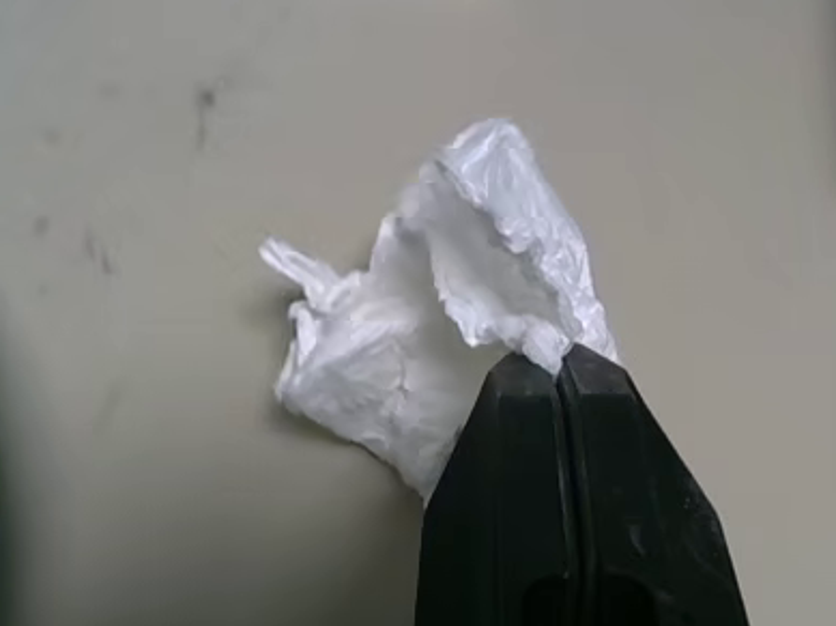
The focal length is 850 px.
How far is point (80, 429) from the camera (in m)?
0.159
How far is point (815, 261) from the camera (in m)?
0.195
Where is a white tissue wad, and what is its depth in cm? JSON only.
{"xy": [476, 278], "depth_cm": 13.2}
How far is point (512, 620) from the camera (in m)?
0.076
